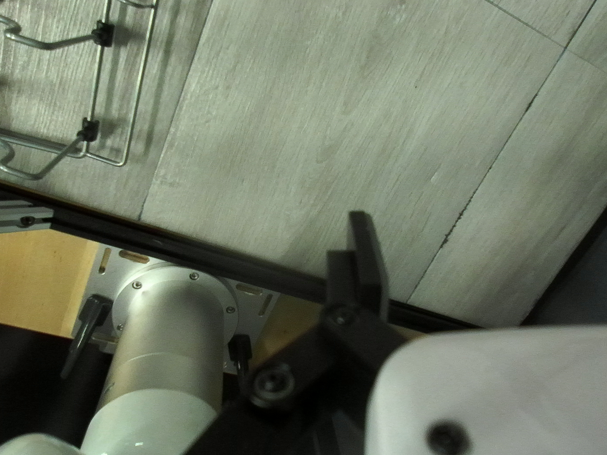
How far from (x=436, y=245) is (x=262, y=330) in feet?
0.70

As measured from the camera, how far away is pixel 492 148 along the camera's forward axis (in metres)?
0.45

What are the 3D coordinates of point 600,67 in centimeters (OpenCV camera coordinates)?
(28.5, -15.3, 43.0)

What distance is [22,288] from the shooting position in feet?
1.50

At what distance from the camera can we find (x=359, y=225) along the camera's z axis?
5.40 inches

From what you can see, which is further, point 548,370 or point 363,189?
point 363,189

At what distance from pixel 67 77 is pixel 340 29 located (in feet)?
0.74

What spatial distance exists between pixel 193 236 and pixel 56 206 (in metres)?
0.12

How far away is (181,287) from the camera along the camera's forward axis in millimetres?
429

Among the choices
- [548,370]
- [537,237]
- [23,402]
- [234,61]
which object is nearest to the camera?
[548,370]

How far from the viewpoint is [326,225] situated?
46.7 centimetres

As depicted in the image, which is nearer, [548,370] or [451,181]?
[548,370]

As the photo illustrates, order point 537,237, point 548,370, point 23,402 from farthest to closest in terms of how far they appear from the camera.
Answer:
point 537,237, point 23,402, point 548,370

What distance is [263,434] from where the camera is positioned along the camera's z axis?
3.62 inches

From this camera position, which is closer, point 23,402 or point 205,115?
point 205,115

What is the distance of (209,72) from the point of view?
386 mm

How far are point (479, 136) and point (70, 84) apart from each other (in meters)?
0.37

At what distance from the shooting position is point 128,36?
36.6cm

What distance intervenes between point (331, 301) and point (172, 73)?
32.6 cm

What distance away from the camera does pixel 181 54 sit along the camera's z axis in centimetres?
37.7

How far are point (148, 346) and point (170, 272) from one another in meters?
0.10

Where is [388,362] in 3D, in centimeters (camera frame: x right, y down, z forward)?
(1.5, 2.5, 8.3)

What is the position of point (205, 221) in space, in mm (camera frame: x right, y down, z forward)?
(-95, -6, 447)
